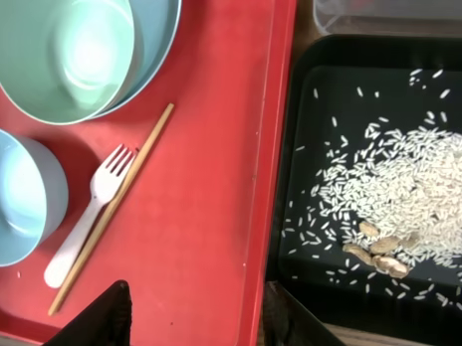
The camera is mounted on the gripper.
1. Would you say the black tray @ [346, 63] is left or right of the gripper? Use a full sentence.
Horizontally, the black tray @ [346, 63] is offset from the gripper to the right.
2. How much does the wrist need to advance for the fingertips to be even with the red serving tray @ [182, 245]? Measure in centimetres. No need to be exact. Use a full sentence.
Measured along the approach axis, the fingertips are short of the red serving tray @ [182, 245] by 16 cm.
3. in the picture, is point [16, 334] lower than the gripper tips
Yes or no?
Yes.
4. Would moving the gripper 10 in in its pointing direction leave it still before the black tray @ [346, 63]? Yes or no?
No.
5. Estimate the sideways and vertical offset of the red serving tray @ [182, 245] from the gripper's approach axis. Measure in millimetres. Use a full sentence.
The sideways and vertical offset from the gripper's axis to the red serving tray @ [182, 245] is 12 mm to the left and 96 mm down.
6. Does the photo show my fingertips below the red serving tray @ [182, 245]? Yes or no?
Yes.
